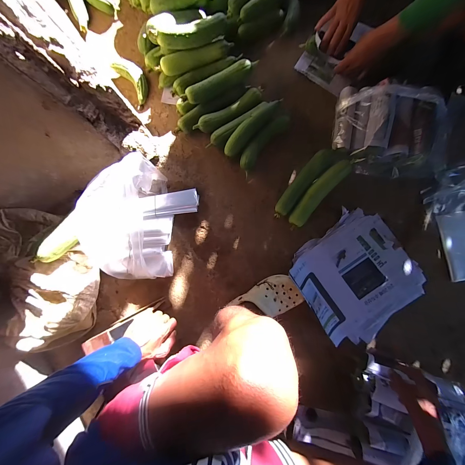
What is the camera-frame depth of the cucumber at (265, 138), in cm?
68.5
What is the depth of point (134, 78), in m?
0.688
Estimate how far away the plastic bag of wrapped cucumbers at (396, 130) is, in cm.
63.4
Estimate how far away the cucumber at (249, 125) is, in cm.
67.3
